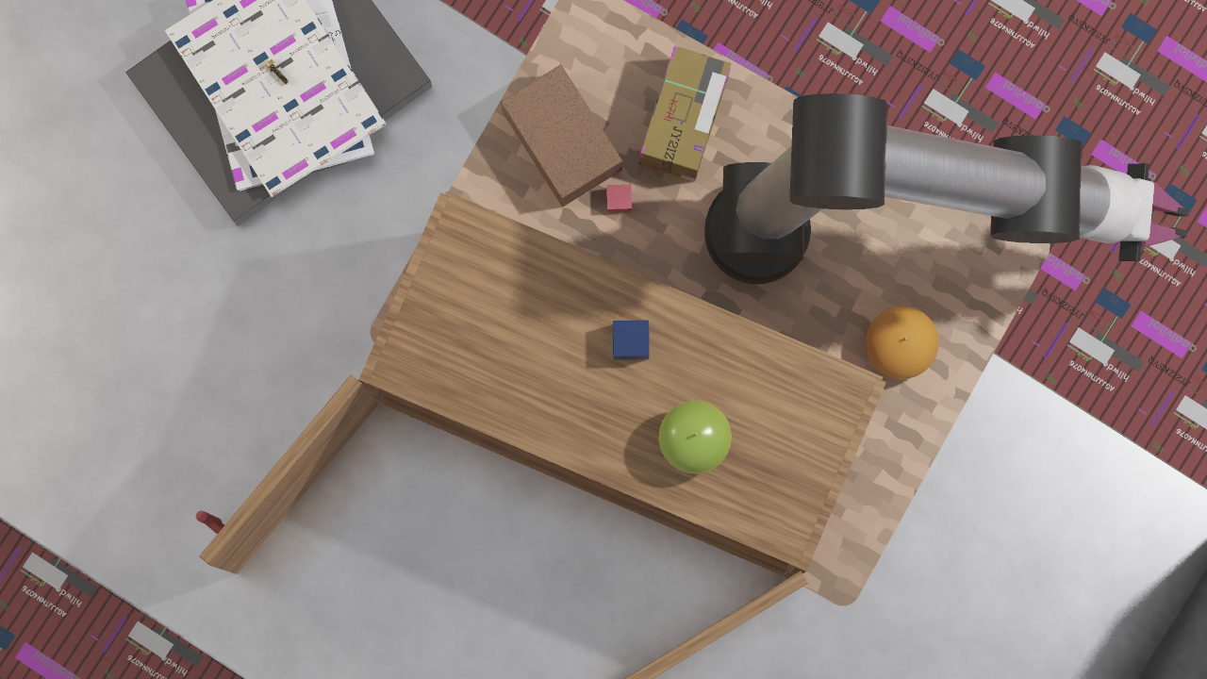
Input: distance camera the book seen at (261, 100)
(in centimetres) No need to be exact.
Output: approximately 349 cm
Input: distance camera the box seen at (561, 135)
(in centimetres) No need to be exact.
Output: approximately 348 cm
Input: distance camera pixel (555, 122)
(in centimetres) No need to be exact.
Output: approximately 348 cm
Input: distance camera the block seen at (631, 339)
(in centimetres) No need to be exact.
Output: approximately 323 cm
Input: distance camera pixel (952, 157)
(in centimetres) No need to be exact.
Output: approximately 306 cm
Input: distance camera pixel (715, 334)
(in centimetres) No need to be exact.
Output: approximately 327 cm
